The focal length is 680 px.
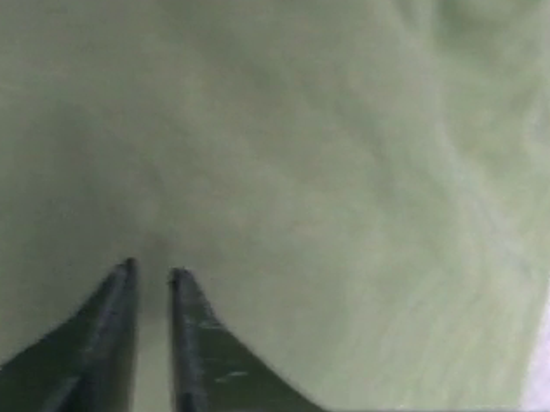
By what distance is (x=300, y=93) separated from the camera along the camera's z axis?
7.72 inches

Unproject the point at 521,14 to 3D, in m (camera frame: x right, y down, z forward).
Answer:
(0.080, -0.063, 0.236)

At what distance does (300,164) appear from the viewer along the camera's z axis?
204mm

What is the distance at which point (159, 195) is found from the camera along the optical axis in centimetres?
18.4

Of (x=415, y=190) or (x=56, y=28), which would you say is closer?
(x=56, y=28)

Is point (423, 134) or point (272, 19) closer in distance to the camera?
point (272, 19)

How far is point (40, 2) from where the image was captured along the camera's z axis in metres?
0.14

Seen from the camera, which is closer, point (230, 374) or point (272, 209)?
point (230, 374)

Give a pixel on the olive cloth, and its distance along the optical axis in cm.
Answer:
(201, 40), 17.3 cm

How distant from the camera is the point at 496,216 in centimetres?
26.2

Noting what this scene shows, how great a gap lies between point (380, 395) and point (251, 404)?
0.557ft

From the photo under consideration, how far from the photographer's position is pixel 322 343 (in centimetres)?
22.6

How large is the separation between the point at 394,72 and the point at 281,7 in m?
0.05

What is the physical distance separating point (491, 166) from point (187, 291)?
0.511ft

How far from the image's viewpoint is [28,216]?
0.16m

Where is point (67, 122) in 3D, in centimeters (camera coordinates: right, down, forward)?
(-5.0, -2.0, 16.0)

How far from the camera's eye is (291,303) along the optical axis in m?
0.22

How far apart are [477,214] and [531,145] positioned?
0.104 ft
